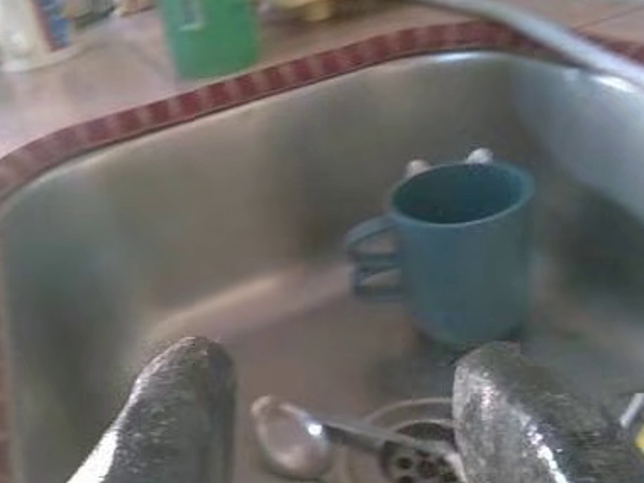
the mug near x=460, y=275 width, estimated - 11.0 centimeters
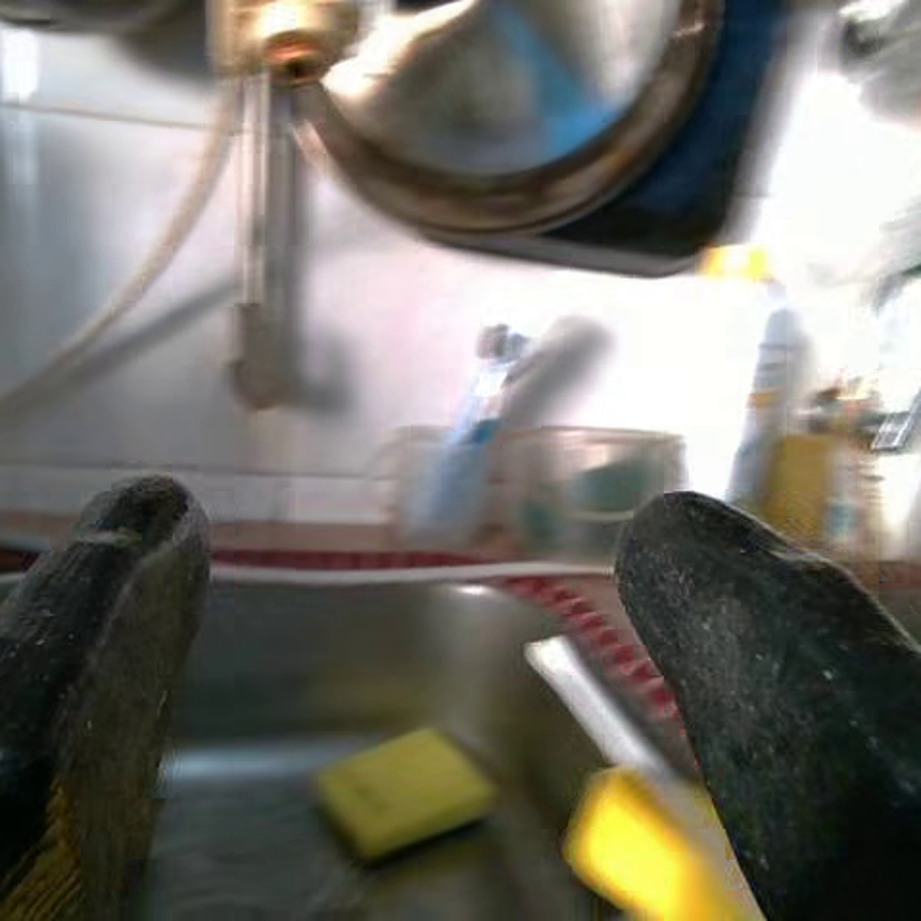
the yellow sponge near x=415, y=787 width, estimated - 7.0 centimeters
